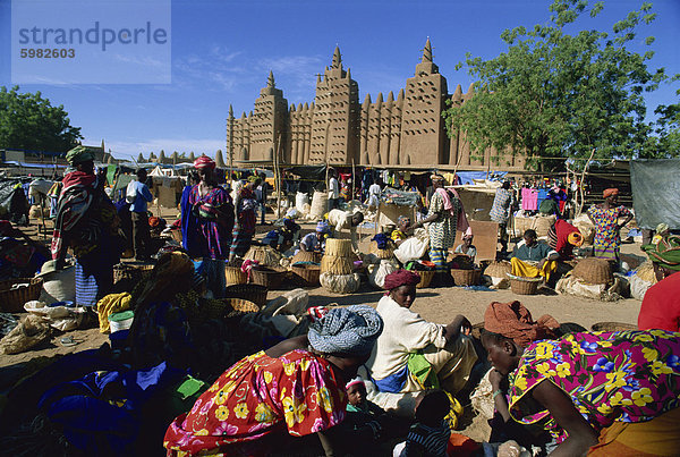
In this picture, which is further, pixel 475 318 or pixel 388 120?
pixel 388 120

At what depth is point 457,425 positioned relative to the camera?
2.93 meters

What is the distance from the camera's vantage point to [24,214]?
39.1 ft

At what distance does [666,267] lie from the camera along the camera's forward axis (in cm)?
257

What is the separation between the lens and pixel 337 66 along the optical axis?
32.5m

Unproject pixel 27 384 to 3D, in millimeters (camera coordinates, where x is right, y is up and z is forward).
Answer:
(-1737, -870, 2287)

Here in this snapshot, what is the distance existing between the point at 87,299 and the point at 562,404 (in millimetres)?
4516

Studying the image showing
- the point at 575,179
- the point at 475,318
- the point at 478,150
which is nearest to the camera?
the point at 475,318

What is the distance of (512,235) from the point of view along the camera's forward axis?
514 inches

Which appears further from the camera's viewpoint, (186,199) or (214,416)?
(186,199)

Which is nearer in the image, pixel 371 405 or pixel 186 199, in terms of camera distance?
pixel 371 405

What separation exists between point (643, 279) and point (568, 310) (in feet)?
5.41

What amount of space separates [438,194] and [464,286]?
1.68 meters

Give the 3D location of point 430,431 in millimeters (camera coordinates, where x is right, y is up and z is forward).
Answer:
(482, -1086, 2201)

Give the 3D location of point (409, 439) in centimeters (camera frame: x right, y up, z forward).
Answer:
(37, -113, 220)

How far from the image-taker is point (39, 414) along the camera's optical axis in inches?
82.5

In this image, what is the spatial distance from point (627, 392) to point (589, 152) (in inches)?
743

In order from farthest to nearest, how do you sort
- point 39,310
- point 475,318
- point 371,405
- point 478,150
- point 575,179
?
point 478,150 > point 575,179 > point 475,318 > point 39,310 > point 371,405

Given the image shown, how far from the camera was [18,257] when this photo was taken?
5.41m

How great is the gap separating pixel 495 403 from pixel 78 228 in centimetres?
405

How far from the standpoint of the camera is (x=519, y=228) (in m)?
13.2

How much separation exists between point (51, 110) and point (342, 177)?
3886 centimetres

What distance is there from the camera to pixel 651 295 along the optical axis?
7.30ft
